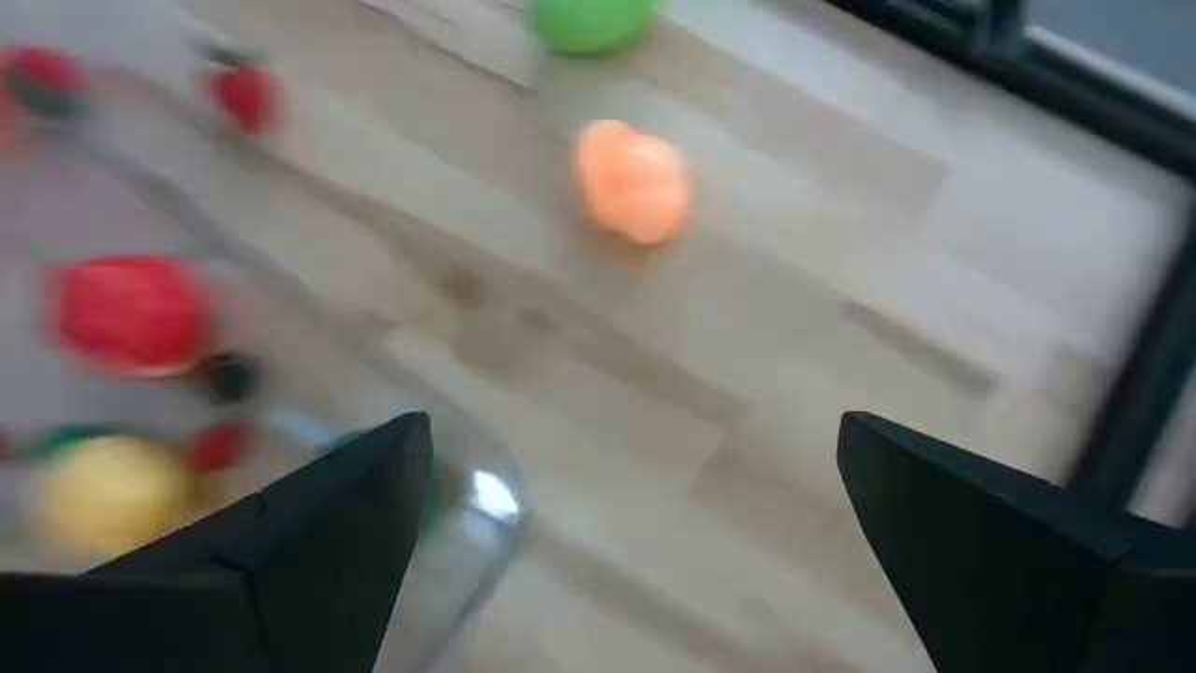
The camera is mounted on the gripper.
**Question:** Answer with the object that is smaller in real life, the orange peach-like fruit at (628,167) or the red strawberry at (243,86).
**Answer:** the red strawberry

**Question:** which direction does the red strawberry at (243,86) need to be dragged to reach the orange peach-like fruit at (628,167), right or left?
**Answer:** right

